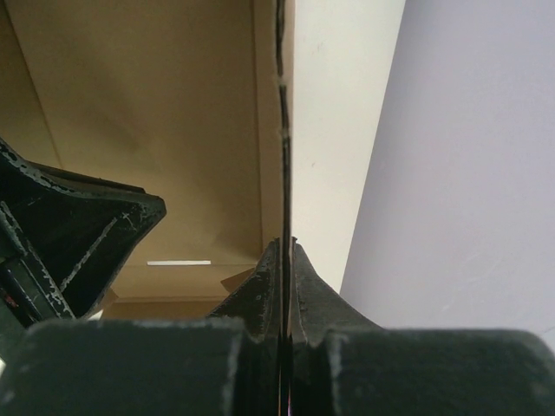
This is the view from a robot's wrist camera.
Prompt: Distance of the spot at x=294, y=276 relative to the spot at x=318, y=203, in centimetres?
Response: ~44.4 cm

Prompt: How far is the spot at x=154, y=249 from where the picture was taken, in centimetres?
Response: ~28.2 cm

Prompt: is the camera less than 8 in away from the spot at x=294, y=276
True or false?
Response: true

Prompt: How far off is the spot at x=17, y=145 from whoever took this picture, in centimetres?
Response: ~21.9 cm

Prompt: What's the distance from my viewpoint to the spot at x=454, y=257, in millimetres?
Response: ~602 mm

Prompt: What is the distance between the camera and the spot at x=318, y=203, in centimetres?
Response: ~54.4 cm

